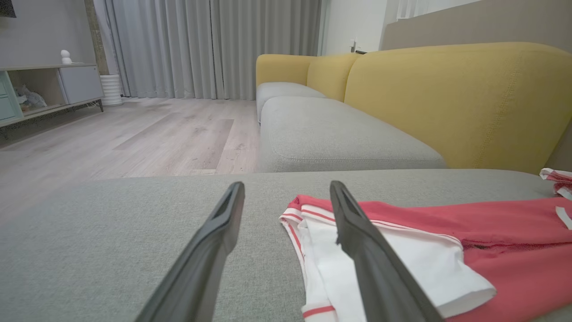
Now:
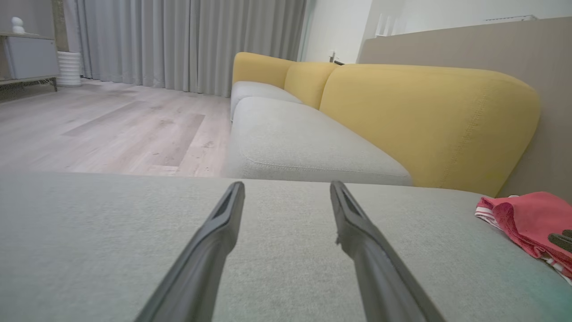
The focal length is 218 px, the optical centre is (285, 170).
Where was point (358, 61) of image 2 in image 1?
[381, 48]
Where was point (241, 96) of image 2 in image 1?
[266, 98]
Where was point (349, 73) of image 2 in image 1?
[371, 61]
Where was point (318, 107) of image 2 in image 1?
[342, 99]
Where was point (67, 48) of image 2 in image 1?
[107, 71]
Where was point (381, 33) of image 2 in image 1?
[403, 15]
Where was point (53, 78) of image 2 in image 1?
[99, 100]
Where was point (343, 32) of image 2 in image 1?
[363, 20]
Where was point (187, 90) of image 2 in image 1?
[215, 98]
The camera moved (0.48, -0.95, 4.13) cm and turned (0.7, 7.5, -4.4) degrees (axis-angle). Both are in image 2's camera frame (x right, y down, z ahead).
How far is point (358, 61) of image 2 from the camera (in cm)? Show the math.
Same point in image 1: (381, 48)
Lens distortion: small
Without the rotation = (381, 48) rotated by (-0.7, -7.5, 4.4) degrees = (356, 64)
Shift in y = 64 - 61 = 3 px, too small to triangulate
Depth by eye ≈ 169.3 cm
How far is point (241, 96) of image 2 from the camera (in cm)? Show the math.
Same point in image 1: (266, 98)
Lens distortion: small
Without the rotation = (266, 98) rotated by (-0.7, -7.5, 4.4) degrees = (243, 97)
Shift in x = 243 - 241 = 2 px, too small to triangulate
Depth by eye ≈ 164.7 cm
